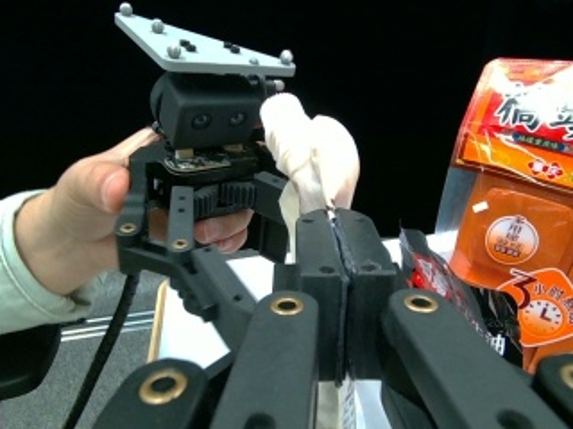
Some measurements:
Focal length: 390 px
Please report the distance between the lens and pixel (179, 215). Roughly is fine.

17 cm.

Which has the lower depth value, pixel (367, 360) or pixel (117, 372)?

Pixel (367, 360).

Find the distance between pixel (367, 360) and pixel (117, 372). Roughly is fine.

131 cm.

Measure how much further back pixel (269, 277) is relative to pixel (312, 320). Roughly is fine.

38 cm.

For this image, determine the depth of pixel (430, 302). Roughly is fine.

7 cm.

